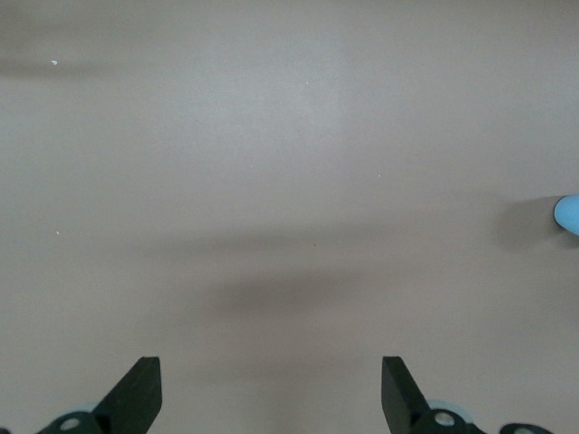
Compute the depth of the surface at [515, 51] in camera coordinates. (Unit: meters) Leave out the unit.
0.559

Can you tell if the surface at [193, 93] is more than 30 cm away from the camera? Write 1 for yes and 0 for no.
1

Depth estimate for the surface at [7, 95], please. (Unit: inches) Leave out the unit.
21.7

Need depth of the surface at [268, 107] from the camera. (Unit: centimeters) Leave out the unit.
56.5

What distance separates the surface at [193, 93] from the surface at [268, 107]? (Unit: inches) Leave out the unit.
4.4

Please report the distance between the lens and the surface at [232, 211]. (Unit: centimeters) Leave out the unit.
59.2

